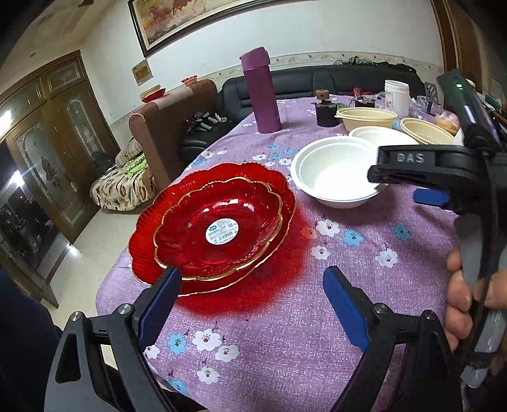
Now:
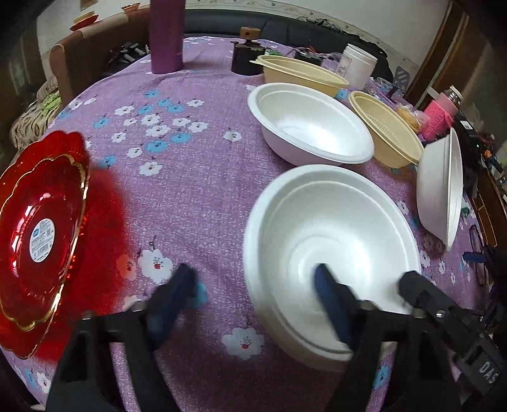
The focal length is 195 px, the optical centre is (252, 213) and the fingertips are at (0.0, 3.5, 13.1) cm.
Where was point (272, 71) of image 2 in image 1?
[349, 120]
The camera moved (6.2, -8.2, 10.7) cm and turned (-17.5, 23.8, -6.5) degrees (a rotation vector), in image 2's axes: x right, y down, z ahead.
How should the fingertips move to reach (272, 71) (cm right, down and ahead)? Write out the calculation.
Match in image 1: (349, 120)
Lens distortion: too large to triangulate
Depth by eye ≈ 20.7 cm
Right of the camera ≈ 2.6 cm
Down from the camera ≈ -18.8 cm
From the fingertips = (right, down, depth) − fingertips = (2.6, -18.8, 20.7) − (0.0, 3.5, 13.1) = (2.6, -22.3, 7.6) cm
Would closing now pinch that exact spot? no
